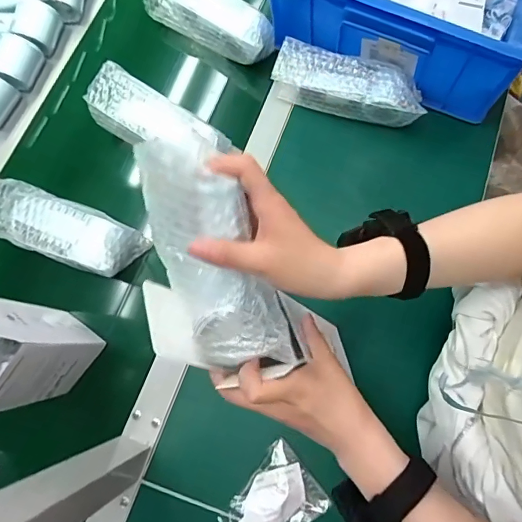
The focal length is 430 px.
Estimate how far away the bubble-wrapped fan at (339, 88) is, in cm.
61.0
